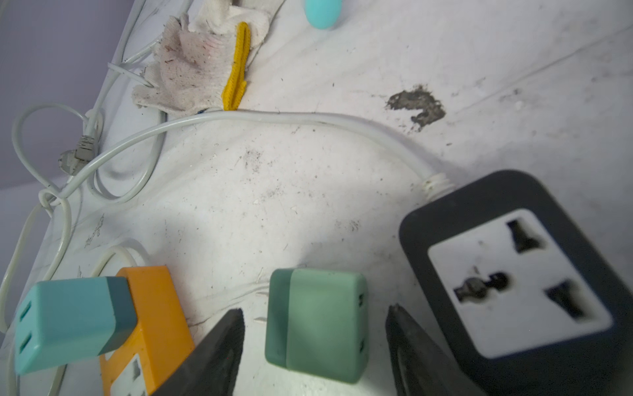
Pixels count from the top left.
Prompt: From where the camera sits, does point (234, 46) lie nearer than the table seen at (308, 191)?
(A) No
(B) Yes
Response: A

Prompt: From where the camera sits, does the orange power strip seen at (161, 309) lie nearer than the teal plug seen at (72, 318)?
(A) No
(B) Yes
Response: A

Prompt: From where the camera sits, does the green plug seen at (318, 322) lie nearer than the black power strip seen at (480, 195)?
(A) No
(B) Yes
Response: A

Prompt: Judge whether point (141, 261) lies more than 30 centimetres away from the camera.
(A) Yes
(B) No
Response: B

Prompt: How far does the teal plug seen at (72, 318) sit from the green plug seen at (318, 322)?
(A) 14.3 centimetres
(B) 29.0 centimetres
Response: A

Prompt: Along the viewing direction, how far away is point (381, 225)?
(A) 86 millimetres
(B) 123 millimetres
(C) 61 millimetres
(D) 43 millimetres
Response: B

